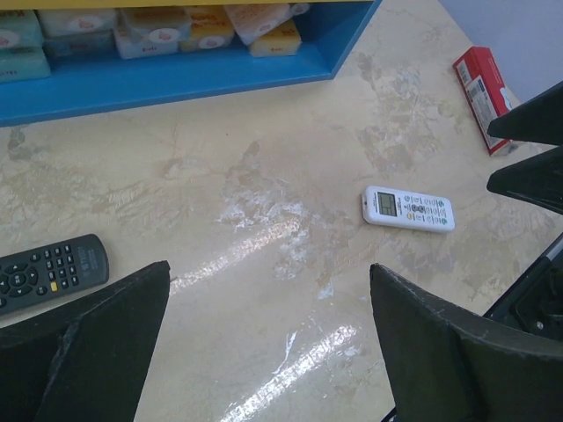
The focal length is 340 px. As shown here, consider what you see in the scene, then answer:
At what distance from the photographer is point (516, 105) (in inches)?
25.31

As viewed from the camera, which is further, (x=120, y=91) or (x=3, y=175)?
(x=120, y=91)

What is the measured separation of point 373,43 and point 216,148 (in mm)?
347

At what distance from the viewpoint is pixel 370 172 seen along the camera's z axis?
0.466m

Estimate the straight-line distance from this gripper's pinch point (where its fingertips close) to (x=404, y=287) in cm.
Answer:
5.9

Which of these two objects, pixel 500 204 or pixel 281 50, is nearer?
pixel 281 50

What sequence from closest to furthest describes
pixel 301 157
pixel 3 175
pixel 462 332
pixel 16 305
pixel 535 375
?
pixel 535 375, pixel 462 332, pixel 16 305, pixel 3 175, pixel 301 157

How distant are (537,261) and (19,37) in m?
0.695

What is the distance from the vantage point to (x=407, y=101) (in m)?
0.542

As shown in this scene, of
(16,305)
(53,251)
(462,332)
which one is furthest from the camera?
(53,251)

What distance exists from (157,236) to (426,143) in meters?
0.406

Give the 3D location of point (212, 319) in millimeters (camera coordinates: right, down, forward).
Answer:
(-73, 104, 335)

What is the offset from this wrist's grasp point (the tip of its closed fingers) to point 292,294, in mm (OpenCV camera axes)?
(14, 62, 222)

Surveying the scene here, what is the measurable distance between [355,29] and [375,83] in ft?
0.400

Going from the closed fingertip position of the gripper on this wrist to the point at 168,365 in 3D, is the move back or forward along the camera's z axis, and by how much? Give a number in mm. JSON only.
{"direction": "forward", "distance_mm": 161}

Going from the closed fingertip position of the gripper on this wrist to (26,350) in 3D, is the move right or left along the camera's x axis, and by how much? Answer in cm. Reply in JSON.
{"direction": "left", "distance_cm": 4.2}

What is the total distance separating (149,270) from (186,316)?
219 millimetres

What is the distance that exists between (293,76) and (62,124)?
28.5 centimetres

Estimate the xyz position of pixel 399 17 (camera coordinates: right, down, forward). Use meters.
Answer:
(0.205, -0.359, 0.619)

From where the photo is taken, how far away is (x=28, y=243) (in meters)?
0.309

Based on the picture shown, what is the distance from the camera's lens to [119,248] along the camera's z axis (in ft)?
1.089

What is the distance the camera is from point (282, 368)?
1.114ft

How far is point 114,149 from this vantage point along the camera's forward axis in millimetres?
365

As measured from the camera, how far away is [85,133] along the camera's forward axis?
1.186ft

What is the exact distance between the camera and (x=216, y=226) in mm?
371

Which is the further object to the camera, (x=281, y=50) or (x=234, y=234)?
(x=281, y=50)

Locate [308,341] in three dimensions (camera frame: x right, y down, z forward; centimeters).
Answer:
(2.2, 13.3, 35.7)
